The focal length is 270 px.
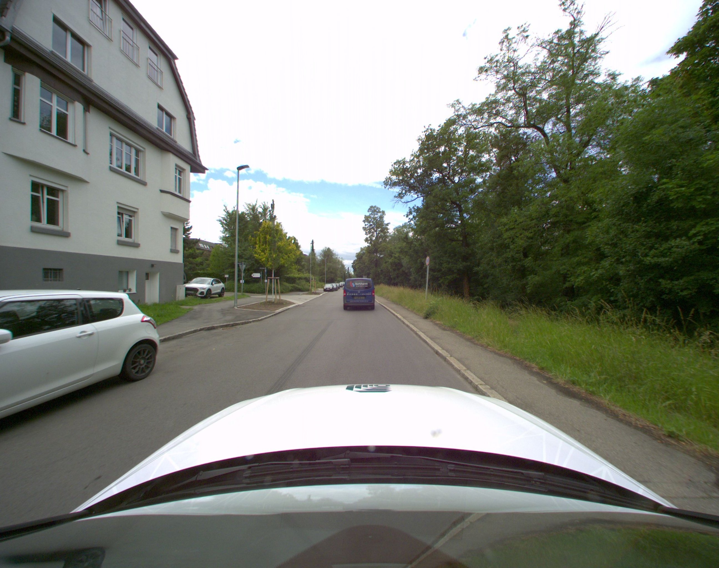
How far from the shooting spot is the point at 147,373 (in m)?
4.51

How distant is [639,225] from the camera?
8128mm

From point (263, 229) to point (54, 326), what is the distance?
108ft

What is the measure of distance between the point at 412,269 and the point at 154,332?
117 ft

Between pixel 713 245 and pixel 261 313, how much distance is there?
55.4 feet

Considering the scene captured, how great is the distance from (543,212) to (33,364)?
20529 millimetres

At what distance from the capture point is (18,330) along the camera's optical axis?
368 centimetres

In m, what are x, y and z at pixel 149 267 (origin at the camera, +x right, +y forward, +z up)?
(-11.72, 14.64, 0.79)

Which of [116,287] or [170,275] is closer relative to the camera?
[116,287]

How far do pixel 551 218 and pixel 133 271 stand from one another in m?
22.1

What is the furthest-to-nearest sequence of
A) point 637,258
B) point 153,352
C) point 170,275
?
point 170,275 → point 637,258 → point 153,352

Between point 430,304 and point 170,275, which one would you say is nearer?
point 430,304

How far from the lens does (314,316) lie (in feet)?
46.2

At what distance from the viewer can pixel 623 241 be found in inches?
322

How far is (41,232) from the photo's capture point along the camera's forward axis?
10.0 m

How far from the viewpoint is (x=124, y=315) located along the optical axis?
431 centimetres

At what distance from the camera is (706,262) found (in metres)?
7.11

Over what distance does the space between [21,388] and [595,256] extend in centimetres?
1948

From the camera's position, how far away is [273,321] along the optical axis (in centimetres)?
1271

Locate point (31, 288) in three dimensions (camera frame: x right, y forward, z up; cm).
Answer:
(-1178, 951, -21)

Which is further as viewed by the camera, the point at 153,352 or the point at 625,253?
the point at 625,253

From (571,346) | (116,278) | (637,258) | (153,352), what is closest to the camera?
(153,352)

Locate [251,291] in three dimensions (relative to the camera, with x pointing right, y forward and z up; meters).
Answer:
(-13.30, 31.62, -1.07)
